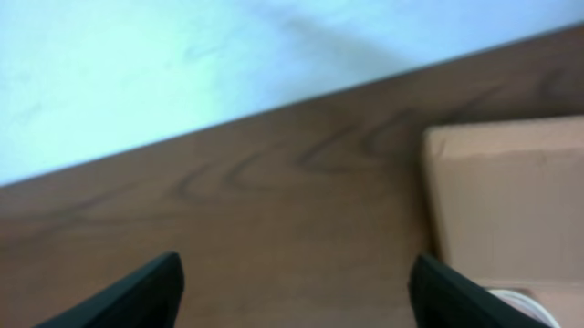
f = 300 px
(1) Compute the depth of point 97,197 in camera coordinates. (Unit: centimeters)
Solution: 49.3 cm
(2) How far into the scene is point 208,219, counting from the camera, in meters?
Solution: 0.430 m
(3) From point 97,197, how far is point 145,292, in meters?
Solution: 0.512 m
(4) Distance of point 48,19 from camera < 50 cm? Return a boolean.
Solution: True
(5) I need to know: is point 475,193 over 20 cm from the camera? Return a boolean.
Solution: True
